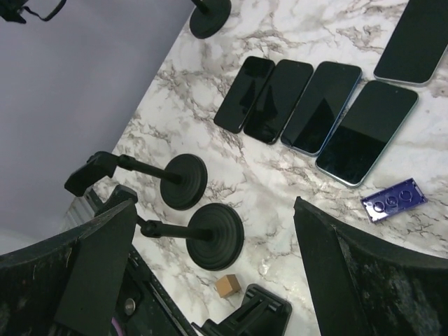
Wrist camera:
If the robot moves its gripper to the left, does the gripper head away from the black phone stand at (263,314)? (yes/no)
Yes
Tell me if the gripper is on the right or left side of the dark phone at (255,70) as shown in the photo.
Left
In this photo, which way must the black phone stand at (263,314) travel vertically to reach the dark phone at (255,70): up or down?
Up
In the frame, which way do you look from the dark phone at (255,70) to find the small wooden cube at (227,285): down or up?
Down
